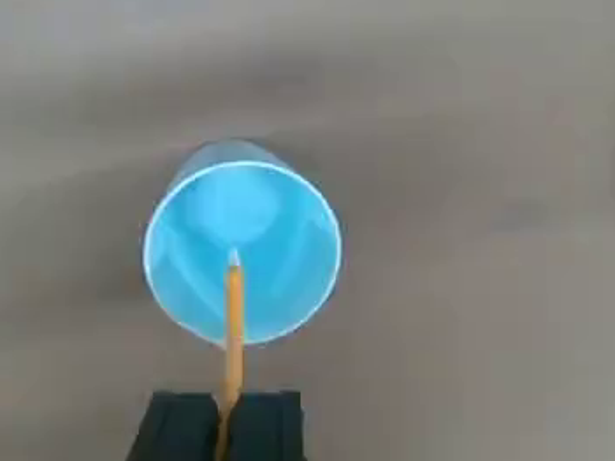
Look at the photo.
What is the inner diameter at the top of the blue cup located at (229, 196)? 72mm.
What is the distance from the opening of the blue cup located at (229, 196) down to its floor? 76mm.
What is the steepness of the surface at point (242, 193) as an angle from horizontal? 3°.
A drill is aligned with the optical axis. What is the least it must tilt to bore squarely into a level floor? 23°.
